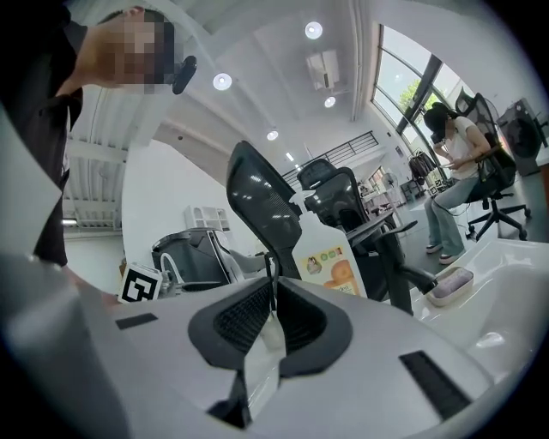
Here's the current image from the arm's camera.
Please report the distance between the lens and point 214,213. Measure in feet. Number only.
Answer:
9.1
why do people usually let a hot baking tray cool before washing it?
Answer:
so they don't burn themselves and the tray doesn't warp from the sudden change in temperature.
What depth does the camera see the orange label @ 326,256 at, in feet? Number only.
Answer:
0.6
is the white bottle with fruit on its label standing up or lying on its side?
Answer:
standing upright
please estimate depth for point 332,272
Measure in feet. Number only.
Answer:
0.6
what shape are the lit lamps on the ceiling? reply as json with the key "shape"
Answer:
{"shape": "round"}
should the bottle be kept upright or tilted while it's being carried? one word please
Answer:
upright
